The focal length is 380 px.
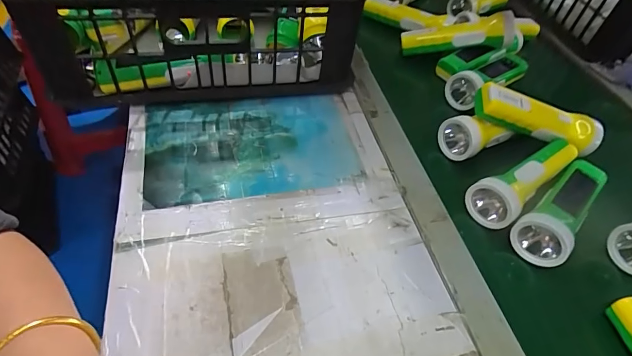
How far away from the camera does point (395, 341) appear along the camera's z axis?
1.066 ft

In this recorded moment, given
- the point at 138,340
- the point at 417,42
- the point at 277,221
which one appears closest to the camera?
the point at 138,340

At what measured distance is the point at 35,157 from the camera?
1214 millimetres

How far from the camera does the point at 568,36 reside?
74.6cm

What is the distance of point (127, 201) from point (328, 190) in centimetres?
21.0

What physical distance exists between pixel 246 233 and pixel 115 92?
0.254m

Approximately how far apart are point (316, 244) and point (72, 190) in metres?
1.266

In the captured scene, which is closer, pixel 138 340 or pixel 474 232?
pixel 138 340

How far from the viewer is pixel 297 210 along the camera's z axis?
1.319ft

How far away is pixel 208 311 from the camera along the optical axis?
1.063ft

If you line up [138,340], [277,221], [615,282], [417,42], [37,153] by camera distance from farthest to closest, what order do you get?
[37,153], [417,42], [615,282], [277,221], [138,340]

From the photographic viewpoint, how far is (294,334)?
319mm

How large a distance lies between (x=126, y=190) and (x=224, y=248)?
12.6 cm

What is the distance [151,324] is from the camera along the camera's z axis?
312 mm

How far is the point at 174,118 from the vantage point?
18.24 inches

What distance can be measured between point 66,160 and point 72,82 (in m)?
0.977

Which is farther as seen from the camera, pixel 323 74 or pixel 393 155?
pixel 323 74

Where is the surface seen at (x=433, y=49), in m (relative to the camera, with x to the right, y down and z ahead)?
(0.194, -0.210, 0.623)

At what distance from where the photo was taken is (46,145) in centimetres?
119.0

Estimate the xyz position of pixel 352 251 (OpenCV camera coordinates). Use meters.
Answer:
(0.036, 0.074, 0.378)

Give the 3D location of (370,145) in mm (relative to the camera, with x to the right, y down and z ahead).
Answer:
(68, -41, 474)

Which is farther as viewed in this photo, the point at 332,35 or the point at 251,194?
the point at 332,35

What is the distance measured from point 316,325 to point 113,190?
126.1 cm
